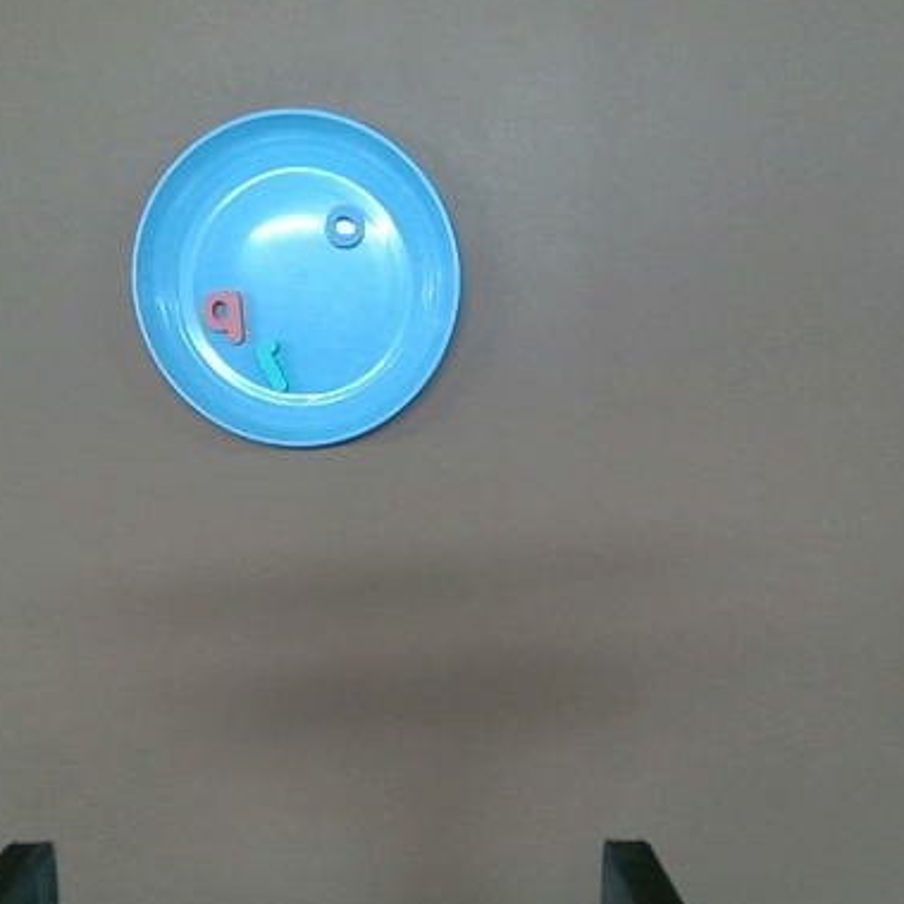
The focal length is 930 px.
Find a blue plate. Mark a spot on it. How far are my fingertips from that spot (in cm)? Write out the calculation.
Where the fingertips would meet: pixel (333, 860), depth ≈ 16.4 cm
Blue plate: pixel (296, 251), depth ≈ 57.0 cm
Forward = object depth − fingertip depth = 57.0 − 16.4 = 40.6 cm
Right of the fingertips ≈ -4.8 cm
Down from the fingertips ≈ -22.2 cm
Distance = √(forward² + right² + down²) = √(40.6² + (-4.8)² + (-22.2)²) = 46.5 cm
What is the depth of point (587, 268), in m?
0.573
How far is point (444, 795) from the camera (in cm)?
64.3
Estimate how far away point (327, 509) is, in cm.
60.5
